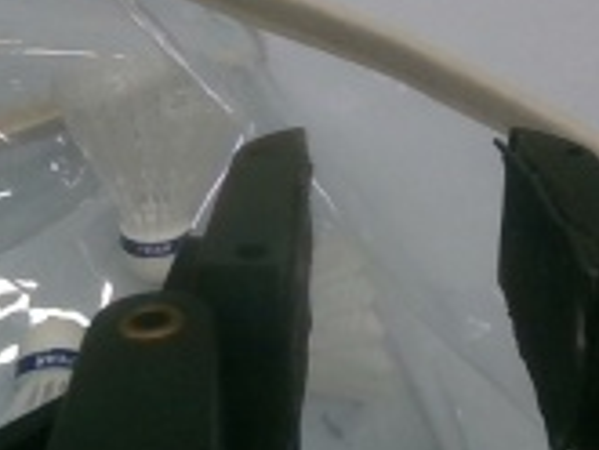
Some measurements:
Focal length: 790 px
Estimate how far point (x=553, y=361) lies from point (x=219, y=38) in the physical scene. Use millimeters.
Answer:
~278 millimeters
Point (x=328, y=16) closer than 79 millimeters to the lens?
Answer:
No
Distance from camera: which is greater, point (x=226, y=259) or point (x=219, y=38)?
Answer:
Point (x=219, y=38)
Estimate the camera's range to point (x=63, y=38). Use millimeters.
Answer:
~322 millimeters
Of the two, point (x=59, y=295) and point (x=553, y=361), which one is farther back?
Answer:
Point (x=59, y=295)
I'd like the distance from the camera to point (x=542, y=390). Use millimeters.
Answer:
~89 millimeters
